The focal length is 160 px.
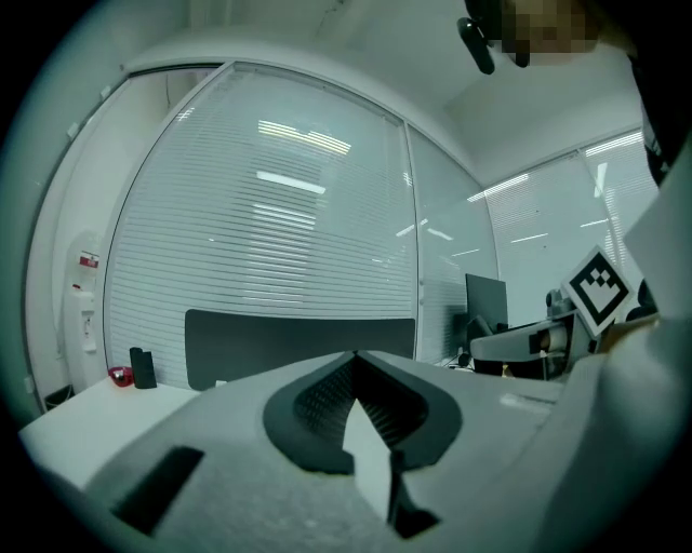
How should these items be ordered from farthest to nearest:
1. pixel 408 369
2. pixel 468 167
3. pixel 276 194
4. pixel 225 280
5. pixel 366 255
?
pixel 468 167, pixel 366 255, pixel 276 194, pixel 225 280, pixel 408 369

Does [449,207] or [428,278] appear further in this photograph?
[449,207]

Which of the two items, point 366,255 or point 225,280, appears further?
point 366,255

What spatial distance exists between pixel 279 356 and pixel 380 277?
450 mm

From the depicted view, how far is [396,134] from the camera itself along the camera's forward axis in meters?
0.840

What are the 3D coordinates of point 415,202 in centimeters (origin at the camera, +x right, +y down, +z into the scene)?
(35.8, -38.2, 79.5)

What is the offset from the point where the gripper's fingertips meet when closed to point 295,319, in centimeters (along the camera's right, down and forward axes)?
(-16.1, 7.8, 34.1)

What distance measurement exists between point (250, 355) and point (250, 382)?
0.427 meters

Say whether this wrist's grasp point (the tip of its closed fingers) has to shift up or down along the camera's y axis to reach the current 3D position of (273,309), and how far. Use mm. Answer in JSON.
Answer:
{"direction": "down", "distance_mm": 53}

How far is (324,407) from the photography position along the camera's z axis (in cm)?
7.1

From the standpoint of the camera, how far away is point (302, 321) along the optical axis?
45.7 cm

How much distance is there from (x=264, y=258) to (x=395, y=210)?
598 millimetres

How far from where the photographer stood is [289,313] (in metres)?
0.472

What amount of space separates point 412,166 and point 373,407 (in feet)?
3.635

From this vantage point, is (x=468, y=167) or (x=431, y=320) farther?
(x=468, y=167)

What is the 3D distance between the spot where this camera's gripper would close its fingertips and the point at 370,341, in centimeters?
47.6

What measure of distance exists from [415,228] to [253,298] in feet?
2.495

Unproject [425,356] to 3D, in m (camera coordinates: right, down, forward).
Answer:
(0.377, 0.409, 0.708)

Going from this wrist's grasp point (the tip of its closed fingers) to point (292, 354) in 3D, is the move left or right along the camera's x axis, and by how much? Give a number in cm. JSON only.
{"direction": "left", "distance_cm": 17.2}

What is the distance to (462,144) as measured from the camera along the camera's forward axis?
133.4 centimetres

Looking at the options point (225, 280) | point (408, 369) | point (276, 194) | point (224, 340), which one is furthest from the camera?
point (276, 194)

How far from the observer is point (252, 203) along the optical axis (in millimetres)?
457

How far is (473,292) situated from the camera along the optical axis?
27.32 inches

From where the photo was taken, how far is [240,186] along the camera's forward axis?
1.451 feet

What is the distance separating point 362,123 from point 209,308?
3.651 ft

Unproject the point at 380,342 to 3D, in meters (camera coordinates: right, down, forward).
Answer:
(0.114, 0.251, 0.560)

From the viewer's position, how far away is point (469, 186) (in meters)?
1.210
